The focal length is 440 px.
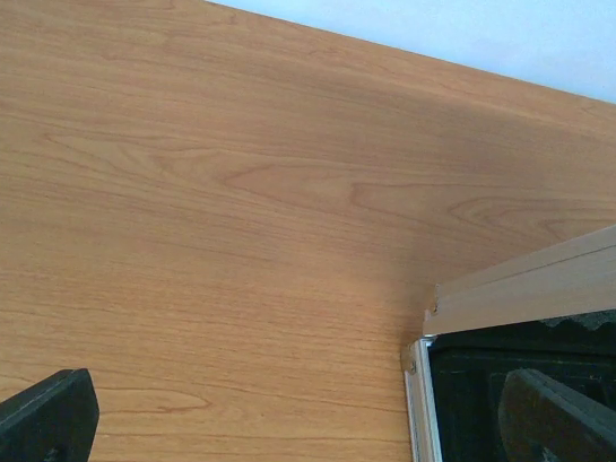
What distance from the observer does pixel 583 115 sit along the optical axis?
1.694ft

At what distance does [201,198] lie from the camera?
33.5 centimetres

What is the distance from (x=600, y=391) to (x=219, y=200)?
1.046 ft

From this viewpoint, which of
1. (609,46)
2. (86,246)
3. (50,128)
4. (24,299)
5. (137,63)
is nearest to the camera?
(24,299)

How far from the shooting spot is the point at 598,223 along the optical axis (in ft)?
1.44

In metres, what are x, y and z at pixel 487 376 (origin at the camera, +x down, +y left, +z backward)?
(0.102, -0.126, -0.311)

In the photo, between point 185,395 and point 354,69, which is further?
point 354,69

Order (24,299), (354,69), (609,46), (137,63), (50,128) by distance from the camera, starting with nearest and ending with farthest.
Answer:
1. (24,299)
2. (50,128)
3. (137,63)
4. (354,69)
5. (609,46)

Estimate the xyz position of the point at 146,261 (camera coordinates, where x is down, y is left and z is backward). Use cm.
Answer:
(2.1, 11.2, -30.1)

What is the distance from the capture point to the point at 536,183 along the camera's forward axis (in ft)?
1.45

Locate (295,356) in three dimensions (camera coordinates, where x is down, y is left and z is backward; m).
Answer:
(0.085, 0.009, -0.298)

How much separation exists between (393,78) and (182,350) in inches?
13.33

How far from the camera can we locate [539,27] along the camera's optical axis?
0.46 m

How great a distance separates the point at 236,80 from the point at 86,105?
0.424 ft

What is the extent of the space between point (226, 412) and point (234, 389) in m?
0.01

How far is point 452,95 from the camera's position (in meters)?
0.47

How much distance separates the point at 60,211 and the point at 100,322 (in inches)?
3.39

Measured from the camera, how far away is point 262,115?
38.9 centimetres

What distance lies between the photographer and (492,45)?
0.48 meters

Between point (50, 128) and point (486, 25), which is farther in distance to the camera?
point (486, 25)

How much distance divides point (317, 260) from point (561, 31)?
36.7 cm

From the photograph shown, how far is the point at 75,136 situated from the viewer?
331 mm

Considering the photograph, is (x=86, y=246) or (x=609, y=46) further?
(x=609, y=46)
